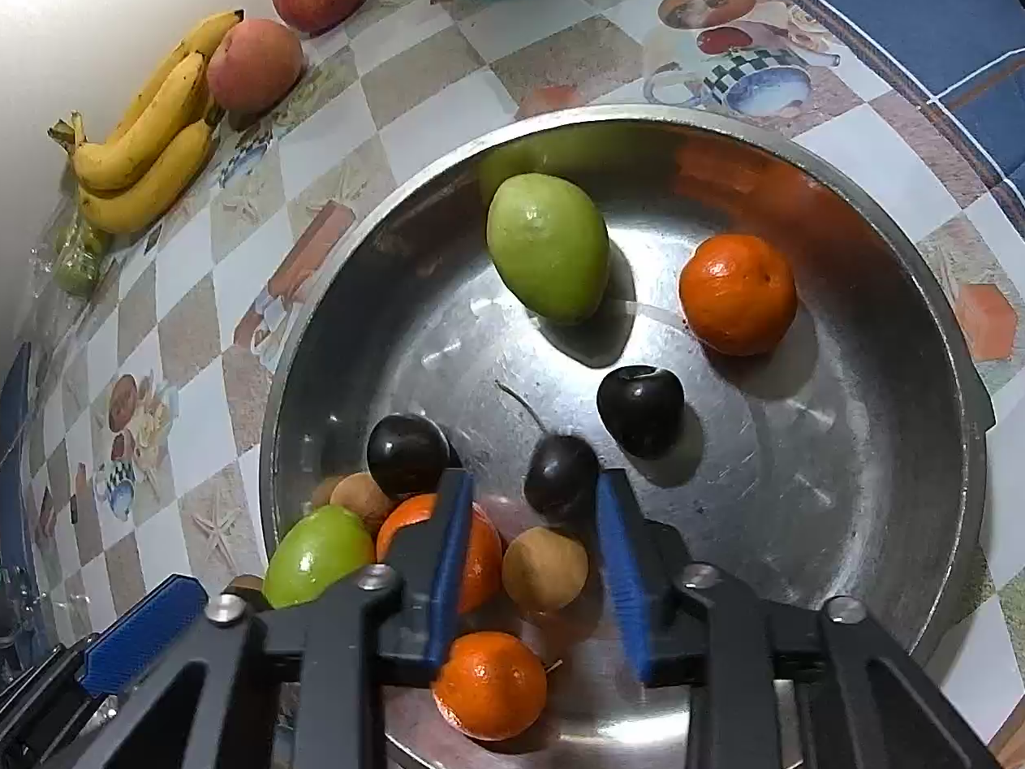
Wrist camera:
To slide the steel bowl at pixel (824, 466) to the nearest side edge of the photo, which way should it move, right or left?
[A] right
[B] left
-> A
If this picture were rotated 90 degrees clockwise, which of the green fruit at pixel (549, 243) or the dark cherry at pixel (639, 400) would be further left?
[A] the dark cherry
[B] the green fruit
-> A
